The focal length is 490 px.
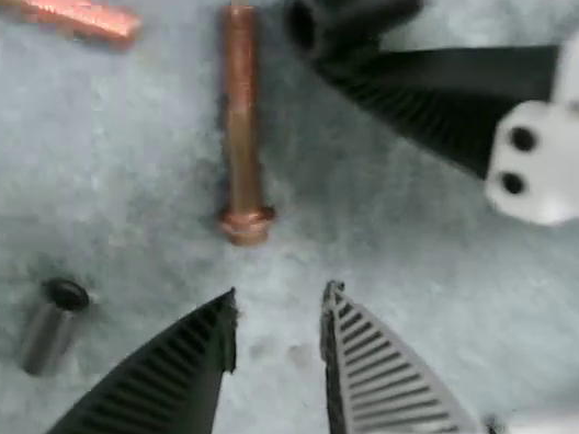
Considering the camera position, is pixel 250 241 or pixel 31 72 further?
pixel 250 241

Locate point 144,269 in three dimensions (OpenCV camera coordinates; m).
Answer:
(-0.055, 0.020, 0.185)

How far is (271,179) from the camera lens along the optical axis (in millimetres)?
173

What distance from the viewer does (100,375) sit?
20.7cm

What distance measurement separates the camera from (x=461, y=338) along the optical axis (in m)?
0.215

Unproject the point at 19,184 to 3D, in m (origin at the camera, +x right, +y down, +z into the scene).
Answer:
(-0.092, -0.011, 0.165)

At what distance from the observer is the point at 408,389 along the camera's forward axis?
0.293ft

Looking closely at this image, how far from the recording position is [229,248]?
0.185m

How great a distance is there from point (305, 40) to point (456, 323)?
0.439 feet

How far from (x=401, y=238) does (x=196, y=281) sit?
0.080m

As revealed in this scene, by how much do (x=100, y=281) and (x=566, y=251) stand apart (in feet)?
0.594

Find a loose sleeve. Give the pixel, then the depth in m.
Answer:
(53, 321), 0.181 m

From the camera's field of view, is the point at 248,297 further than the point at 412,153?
Yes

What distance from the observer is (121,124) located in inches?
6.25

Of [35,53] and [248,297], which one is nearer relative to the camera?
[35,53]

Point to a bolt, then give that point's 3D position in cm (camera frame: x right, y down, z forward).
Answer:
(239, 114), at (-1.6, -3.2, 15.8)

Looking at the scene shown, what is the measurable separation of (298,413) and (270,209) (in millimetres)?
109

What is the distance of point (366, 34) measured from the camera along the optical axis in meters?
0.139

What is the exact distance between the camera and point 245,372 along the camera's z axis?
0.214m
